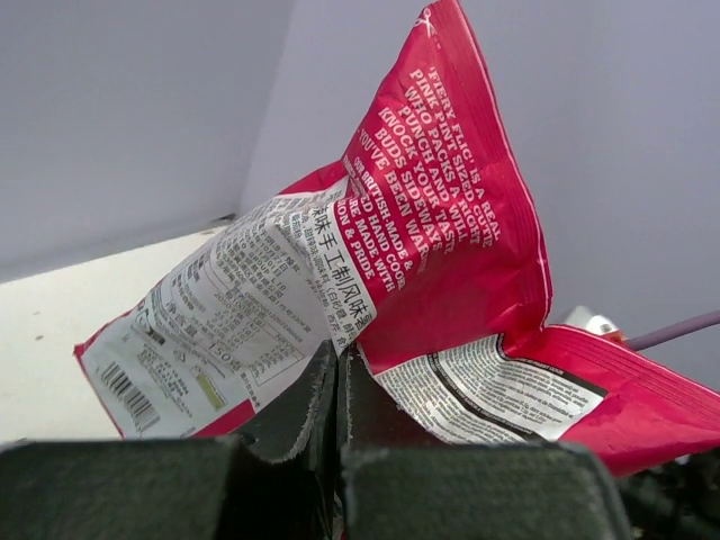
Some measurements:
[INFO] farther one between the spot at pixel (203,273) and the spot at pixel (637,488): spot at pixel (637,488)
[INFO] the spot at pixel (575,198) z-depth (centimetres): 53.9
[INFO] the spot at pixel (519,133) depth estimate (centimetres): 55.1
[INFO] measured depth of the spot at pixel (321,403) (centimetres): 9.1
[INFO] the spot at pixel (172,96) depth value (centimetres): 62.9
